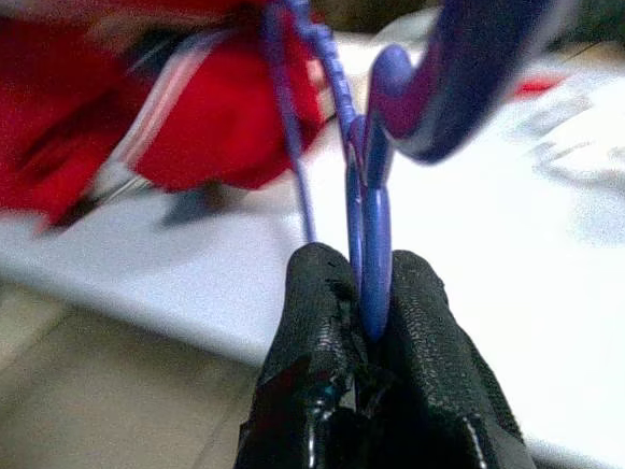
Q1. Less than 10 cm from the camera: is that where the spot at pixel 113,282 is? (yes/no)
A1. No

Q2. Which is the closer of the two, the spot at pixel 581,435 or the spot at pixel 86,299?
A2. The spot at pixel 581,435

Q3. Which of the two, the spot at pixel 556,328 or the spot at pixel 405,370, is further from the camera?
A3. The spot at pixel 556,328

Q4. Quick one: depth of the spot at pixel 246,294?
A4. Approximately 24.4 cm

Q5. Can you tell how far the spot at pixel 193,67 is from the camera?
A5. Approximately 22.6 cm

